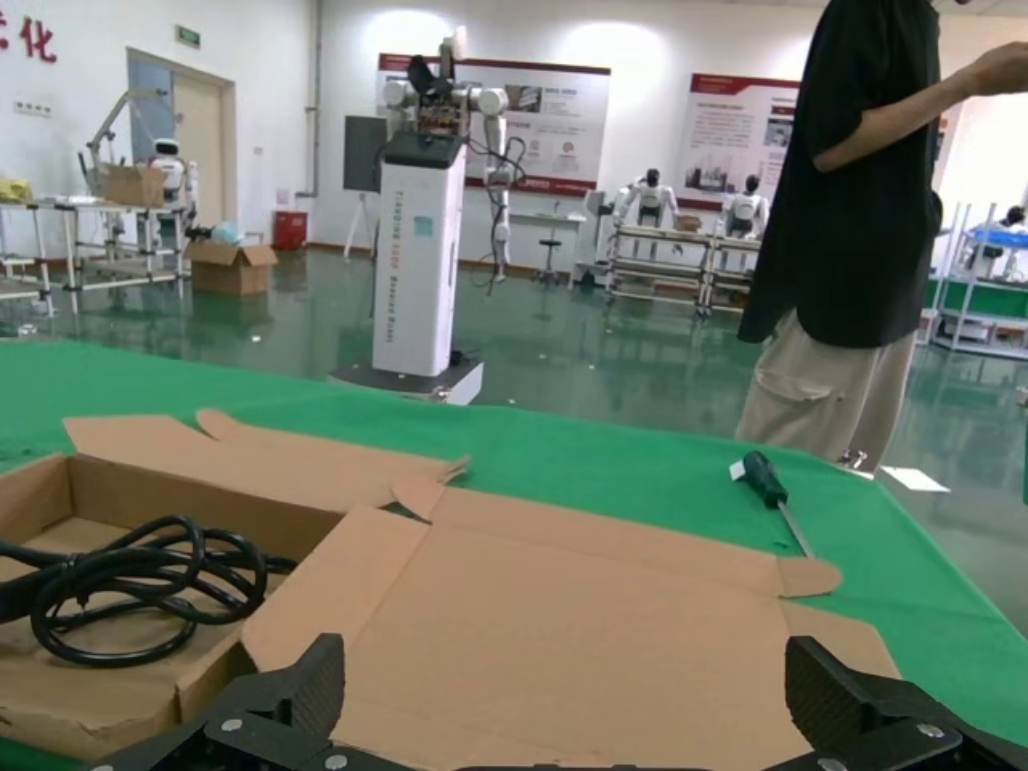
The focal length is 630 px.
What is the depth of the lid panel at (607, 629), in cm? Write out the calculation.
Real size ≈ 34.7 cm
Endpoints: (244, 629), (876, 629)
Apparent size = 876 - 244 = 632 px
Depth = focal length · real size / apparent size = 630 · 34.7 / 632 = 34.6 cm
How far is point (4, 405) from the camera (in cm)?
67.6
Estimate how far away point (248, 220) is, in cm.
621.9
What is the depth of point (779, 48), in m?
5.719
